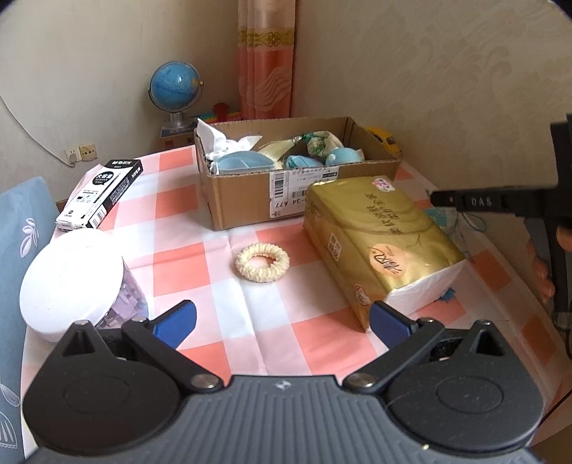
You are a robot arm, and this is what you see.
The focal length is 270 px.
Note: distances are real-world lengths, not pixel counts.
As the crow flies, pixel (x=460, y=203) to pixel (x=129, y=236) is 338 mm.
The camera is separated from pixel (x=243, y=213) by 271 mm.
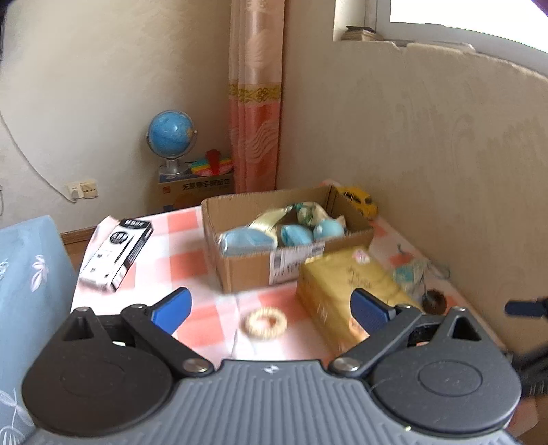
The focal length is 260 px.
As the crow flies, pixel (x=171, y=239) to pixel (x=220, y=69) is 985 mm.
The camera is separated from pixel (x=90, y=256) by 360 mm.
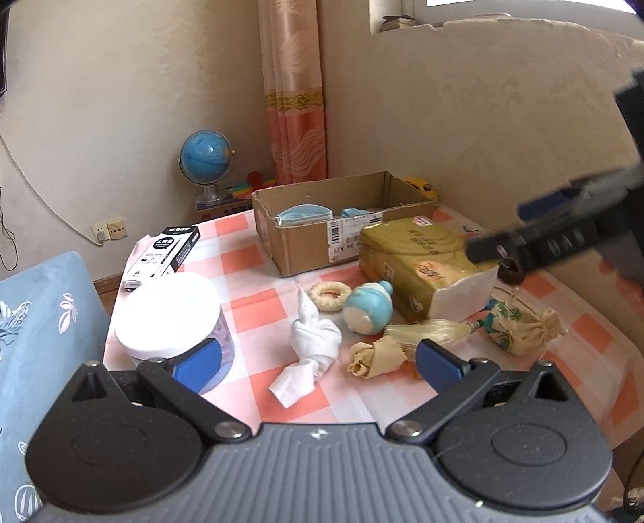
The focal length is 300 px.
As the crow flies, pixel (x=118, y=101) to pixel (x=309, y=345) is 1272 mm.
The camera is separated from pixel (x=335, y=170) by 955 mm.
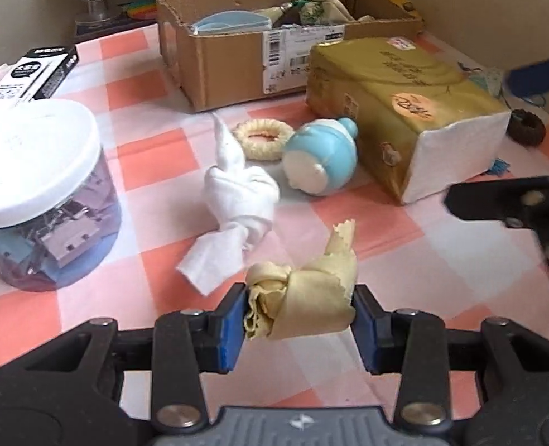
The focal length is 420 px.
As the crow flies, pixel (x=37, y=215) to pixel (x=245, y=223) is 109 mm.
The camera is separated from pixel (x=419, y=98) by 248 mm.
